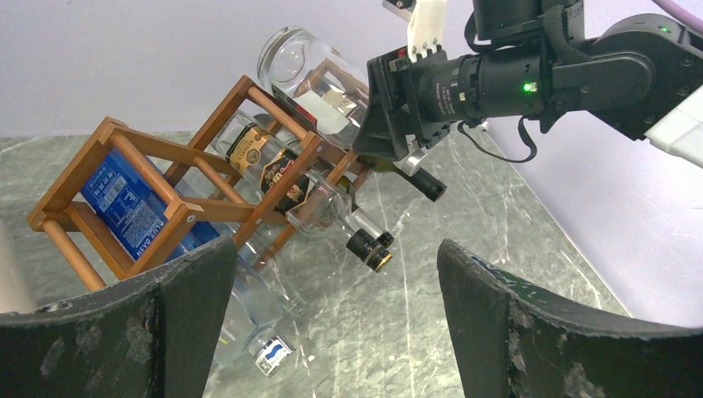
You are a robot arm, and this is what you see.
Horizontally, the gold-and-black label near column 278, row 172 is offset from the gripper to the left.
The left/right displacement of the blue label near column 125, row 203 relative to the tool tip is 22.1 centimetres to the left.
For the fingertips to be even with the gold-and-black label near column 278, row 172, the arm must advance 21.4 centimetres.
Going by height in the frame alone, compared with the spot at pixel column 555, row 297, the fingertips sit higher.
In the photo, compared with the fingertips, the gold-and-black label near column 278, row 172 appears higher.
